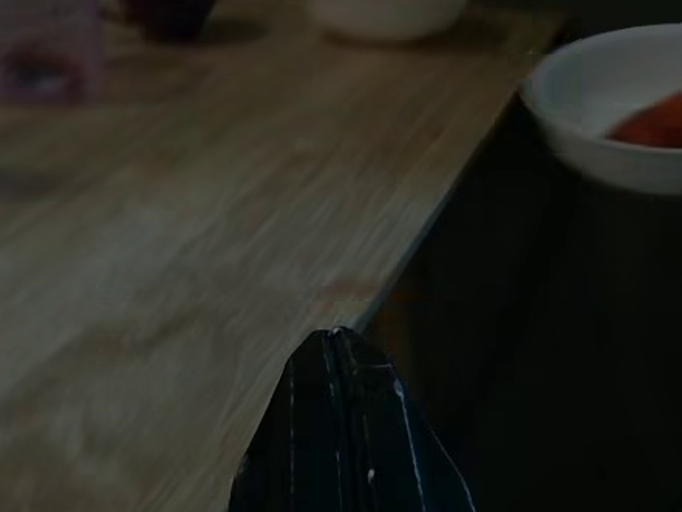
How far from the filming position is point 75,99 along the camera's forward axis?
381 millimetres

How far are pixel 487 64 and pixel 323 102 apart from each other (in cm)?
15.3

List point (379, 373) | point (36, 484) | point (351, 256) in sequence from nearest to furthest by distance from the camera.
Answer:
point (379, 373)
point (36, 484)
point (351, 256)

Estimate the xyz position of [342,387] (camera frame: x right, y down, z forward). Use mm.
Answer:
(0, 17, 80)

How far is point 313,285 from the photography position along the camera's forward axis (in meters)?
0.233

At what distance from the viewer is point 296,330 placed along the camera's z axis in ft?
0.693

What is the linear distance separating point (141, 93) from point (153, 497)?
11.99 inches

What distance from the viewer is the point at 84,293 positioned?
22.0 cm

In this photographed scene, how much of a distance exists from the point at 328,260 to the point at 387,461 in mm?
180

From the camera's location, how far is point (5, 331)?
199mm

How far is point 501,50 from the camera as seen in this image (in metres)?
0.510

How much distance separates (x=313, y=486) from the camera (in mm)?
67

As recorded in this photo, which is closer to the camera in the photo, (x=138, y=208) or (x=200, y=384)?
(x=200, y=384)

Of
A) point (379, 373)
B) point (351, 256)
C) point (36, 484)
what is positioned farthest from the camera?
point (351, 256)

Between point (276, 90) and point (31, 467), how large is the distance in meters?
0.306

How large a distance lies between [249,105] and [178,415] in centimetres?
25.2

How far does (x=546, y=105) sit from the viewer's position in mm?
410

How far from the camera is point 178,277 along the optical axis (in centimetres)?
23.1

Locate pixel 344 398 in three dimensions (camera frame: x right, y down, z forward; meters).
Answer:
(0.000, 0.018, 0.078)

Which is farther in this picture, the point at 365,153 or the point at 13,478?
the point at 365,153

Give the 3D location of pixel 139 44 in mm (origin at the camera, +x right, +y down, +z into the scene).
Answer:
(-162, -169, 484)

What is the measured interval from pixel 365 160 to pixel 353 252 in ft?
0.297
